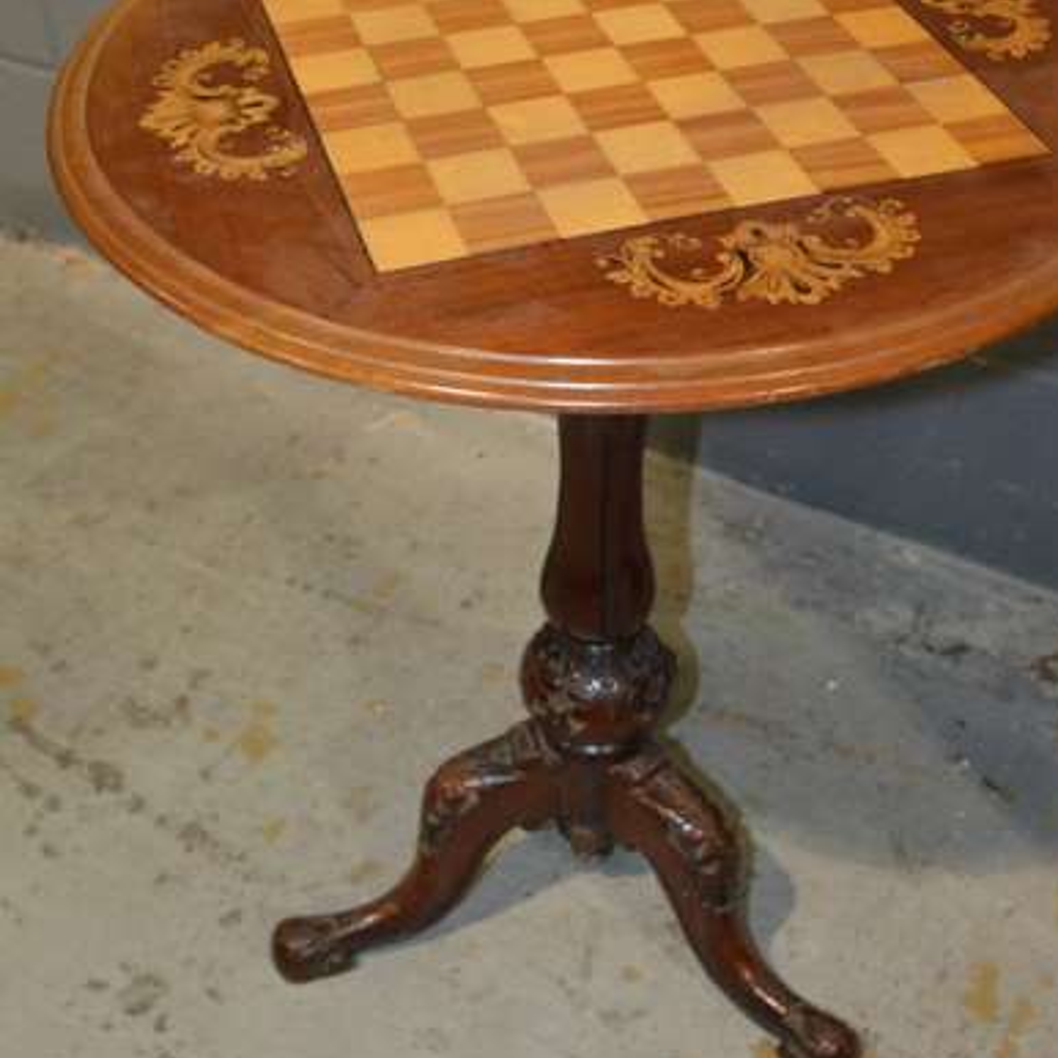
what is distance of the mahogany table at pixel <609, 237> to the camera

about 1.25 meters

